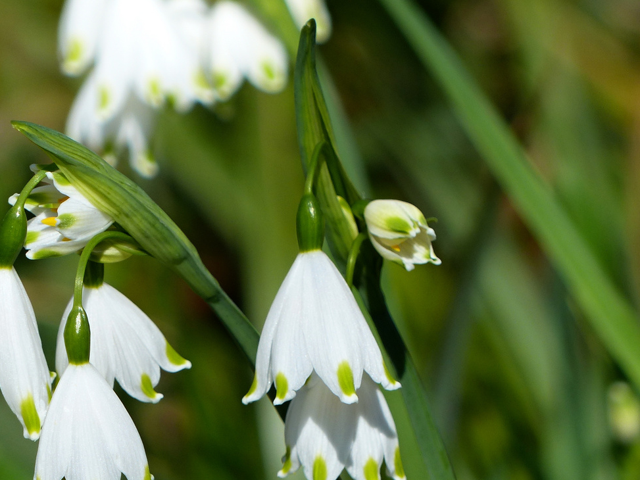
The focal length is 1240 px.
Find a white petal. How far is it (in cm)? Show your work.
Pixel: (20, 356)
Opposite edges: (7, 269), (34, 438)
Span in the image = sqrt((34 - 7)^2 + (438 - 269)^2) = 171 px
True span: about 2.0 cm
Depth = focal length * true span / span in the image = 1240 * 2.0 / 171 = 14.5 cm
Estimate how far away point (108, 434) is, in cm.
14.0
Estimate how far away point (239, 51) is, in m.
0.217
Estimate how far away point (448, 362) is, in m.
0.255
